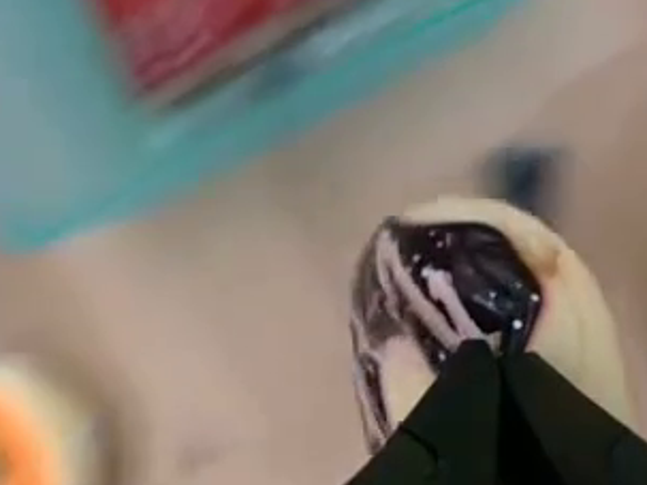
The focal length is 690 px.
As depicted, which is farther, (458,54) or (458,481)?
(458,54)

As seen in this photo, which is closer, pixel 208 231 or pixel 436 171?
pixel 436 171

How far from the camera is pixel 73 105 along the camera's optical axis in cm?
28.0

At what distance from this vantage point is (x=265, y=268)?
262 millimetres

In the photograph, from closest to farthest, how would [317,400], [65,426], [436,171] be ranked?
[436,171], [317,400], [65,426]

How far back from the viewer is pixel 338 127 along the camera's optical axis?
243 mm

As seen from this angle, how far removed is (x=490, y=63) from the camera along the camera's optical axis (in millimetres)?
221

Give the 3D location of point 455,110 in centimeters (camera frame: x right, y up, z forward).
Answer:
(4.4, 4.4, 22.7)

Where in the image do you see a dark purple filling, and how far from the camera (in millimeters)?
[470,302], 119 millimeters

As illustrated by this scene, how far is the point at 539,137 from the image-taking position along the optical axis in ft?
0.72

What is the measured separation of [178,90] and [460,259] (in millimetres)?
159

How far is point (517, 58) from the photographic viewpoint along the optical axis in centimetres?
21.7

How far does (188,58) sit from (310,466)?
15.4 cm

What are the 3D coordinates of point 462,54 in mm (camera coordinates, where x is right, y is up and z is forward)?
(46, 61, 224)

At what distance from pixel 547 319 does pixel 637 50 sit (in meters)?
0.13

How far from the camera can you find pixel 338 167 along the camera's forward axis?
0.24 m

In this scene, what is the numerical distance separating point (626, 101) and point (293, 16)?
0.366 ft

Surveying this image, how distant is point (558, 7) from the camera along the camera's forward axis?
0.21 metres
